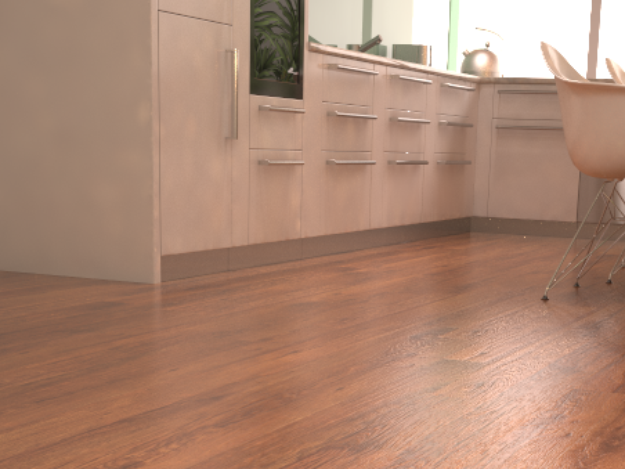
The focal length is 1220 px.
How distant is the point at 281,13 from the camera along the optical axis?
507 centimetres

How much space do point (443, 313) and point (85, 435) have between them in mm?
1842

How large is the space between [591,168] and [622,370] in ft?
4.77

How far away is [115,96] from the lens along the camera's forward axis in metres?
4.31

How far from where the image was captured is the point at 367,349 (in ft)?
9.93

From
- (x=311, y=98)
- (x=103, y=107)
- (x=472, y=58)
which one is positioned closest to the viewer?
(x=103, y=107)

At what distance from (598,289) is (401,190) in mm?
1995

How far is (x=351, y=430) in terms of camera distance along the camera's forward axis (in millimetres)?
2141

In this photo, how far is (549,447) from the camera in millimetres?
2046

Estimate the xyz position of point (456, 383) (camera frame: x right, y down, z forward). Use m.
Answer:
(0.31, 0.32, 2.60)

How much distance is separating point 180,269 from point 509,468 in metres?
2.70

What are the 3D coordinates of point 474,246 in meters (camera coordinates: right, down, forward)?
(0.84, 0.06, 6.32)

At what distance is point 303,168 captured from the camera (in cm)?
531

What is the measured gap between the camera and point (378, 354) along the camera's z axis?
295 centimetres

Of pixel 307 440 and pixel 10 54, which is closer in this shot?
pixel 307 440

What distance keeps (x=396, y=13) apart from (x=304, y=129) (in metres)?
2.93

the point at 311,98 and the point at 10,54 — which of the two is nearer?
the point at 10,54

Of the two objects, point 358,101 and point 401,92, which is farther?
point 401,92

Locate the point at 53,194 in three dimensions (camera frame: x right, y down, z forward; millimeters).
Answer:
(-909, -131, 4449)

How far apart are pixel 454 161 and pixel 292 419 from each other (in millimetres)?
4842

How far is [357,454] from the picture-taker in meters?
1.97

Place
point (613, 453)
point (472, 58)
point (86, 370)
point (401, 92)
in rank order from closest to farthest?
point (613, 453), point (86, 370), point (401, 92), point (472, 58)

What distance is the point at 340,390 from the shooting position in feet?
8.20
